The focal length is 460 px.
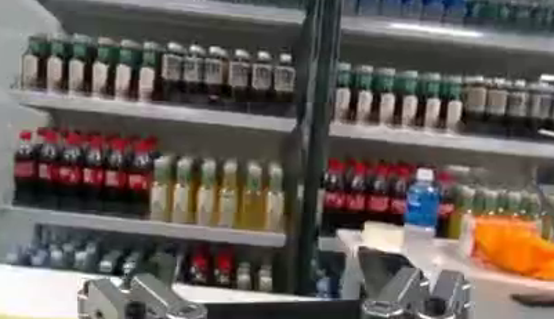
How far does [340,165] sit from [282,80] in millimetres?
324

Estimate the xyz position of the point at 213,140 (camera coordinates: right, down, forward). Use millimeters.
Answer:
(-242, -72, 1724)

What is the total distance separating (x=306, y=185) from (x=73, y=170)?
71.2 cm

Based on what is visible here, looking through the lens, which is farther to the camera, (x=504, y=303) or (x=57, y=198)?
(x=57, y=198)

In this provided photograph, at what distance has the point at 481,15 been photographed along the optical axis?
4.973ft

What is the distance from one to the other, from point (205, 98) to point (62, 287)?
3.023ft

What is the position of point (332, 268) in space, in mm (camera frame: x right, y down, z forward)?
(178, 356, 1496)

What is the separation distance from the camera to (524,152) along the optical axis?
4.782 feet

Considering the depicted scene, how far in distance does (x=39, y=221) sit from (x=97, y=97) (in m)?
0.417

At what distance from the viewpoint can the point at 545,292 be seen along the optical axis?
858 mm

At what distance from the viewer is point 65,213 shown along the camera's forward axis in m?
1.341

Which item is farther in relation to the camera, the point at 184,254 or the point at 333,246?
the point at 184,254

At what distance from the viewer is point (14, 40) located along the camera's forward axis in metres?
1.374

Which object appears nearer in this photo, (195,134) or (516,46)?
(516,46)

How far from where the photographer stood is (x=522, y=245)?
98.1cm

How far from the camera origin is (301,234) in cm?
131.5

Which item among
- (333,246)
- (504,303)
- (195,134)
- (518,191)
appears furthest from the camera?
(195,134)

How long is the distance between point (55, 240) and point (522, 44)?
67.04 inches

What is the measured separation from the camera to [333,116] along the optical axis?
1366 millimetres

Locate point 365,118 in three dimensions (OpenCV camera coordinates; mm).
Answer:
(279, -131, 1471)

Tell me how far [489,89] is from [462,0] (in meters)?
0.299

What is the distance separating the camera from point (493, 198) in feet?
4.847

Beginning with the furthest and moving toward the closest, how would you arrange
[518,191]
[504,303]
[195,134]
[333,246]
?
1. [195,134]
2. [518,191]
3. [333,246]
4. [504,303]
